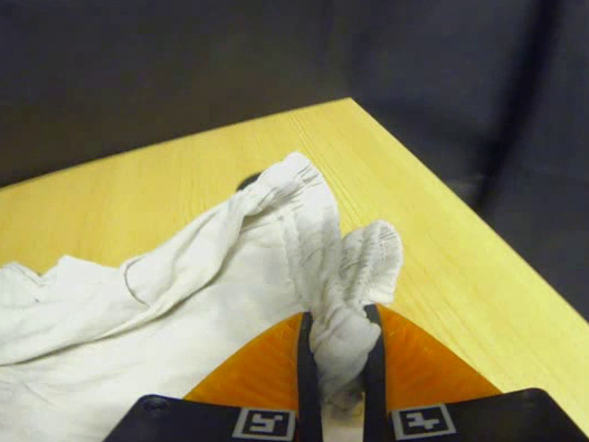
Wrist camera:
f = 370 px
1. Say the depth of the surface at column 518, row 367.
approx. 15.2 cm
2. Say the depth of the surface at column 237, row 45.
approx. 27.6 cm
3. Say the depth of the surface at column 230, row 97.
approx. 33.6 cm
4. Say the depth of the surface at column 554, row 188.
approx. 39.9 cm
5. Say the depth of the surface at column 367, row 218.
approx. 25.3 cm
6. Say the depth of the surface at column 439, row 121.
approx. 42.4 cm
